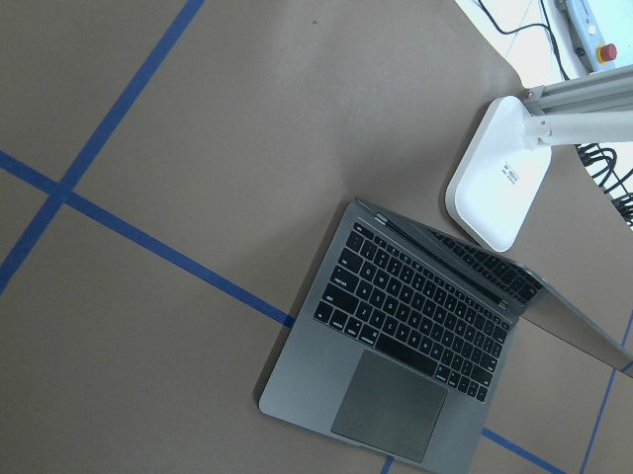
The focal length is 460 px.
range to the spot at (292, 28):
40.7 cm.
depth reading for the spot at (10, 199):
30.2 cm.
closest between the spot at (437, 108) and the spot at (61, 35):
The spot at (61, 35).
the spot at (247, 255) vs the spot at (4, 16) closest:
The spot at (4, 16).
